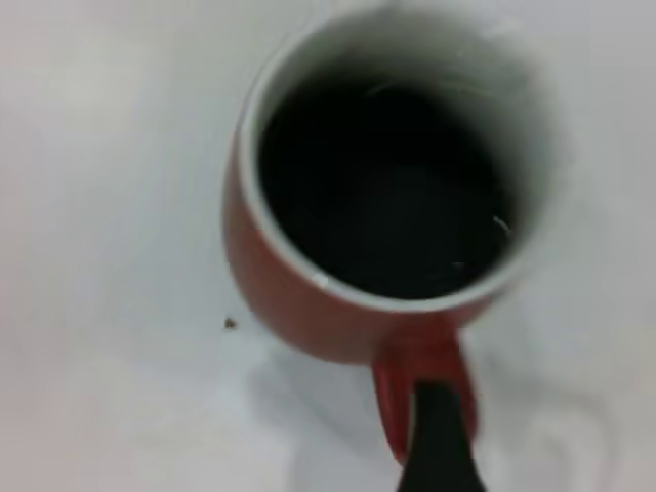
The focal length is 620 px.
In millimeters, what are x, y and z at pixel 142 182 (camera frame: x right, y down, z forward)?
(-66, -25, 230)

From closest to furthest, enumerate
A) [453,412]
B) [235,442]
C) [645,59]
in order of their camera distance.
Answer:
[453,412] < [235,442] < [645,59]

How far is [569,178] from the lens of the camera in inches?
9.63

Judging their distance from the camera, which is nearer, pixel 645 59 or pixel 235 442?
pixel 235 442

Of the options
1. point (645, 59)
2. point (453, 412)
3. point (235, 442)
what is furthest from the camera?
point (645, 59)

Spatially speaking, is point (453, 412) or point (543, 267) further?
point (543, 267)

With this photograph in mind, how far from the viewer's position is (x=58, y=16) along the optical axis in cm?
23.7

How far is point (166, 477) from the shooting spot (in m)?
0.210

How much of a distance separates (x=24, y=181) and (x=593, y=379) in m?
0.219

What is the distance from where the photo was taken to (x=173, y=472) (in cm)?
21.1

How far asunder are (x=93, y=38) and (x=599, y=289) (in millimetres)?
213

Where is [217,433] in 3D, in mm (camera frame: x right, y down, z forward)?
(-36, 62, 214)

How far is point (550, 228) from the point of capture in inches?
9.41

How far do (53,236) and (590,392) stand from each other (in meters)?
0.202

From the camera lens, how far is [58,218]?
0.734 ft

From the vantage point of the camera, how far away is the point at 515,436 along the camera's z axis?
0.226 meters

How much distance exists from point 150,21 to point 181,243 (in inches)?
3.47

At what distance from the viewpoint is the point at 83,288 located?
0.720 feet

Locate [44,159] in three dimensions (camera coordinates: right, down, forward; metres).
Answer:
(-0.100, -0.033, 0.227)

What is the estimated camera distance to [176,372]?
216 millimetres

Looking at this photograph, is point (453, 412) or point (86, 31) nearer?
point (453, 412)
